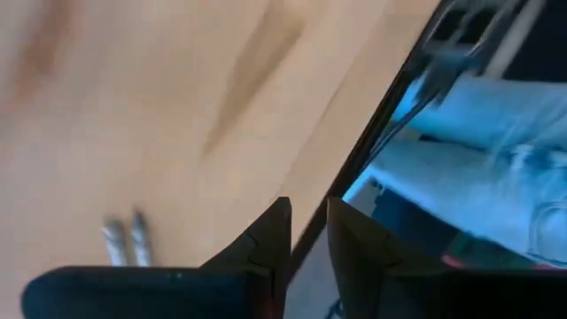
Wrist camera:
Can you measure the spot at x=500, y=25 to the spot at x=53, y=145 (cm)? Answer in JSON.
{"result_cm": 30.9}
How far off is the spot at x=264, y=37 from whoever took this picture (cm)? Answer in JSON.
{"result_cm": 18.9}
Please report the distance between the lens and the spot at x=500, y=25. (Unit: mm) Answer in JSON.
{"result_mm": 214}
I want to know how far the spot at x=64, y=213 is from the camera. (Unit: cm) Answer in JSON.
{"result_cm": 16.9}
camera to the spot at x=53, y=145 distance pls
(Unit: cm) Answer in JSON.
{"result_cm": 15.5}
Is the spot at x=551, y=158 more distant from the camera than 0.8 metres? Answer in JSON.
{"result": false}
